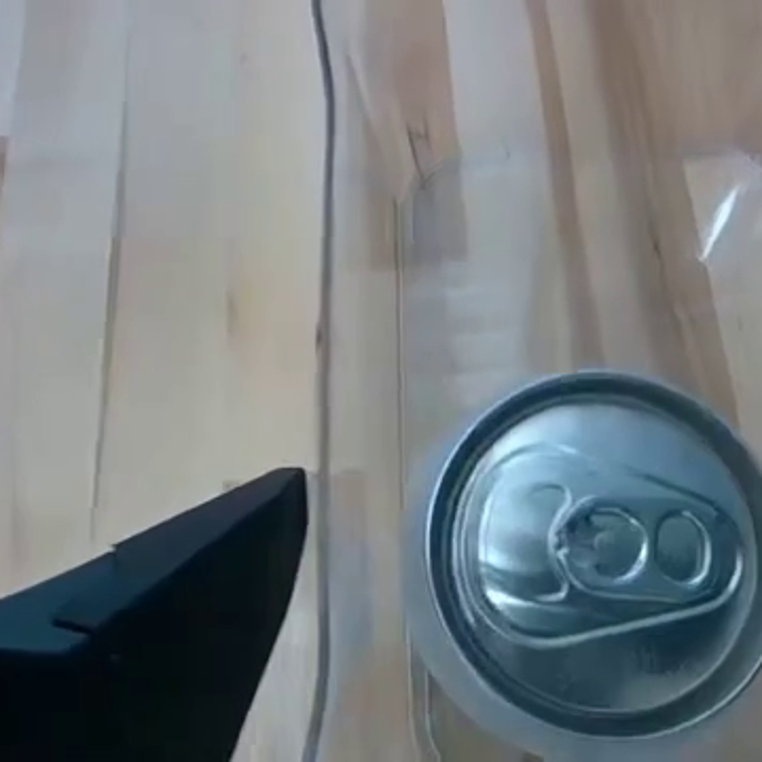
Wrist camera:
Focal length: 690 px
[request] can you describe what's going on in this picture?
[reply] a closed drink can is seen from above at the lower right, standing on a wooden surface made of light and brown strips. a black pointed gripper part comes in from the lower left. there's also what looks like a clear plastic sheet or tray around the can, with a shiny glint at the upper right.
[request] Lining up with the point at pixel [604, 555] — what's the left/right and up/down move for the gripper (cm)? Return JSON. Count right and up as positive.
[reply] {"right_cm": 0.9, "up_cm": -0.6}
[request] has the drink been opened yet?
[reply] no, the top still looks sealed.
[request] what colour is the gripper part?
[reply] black
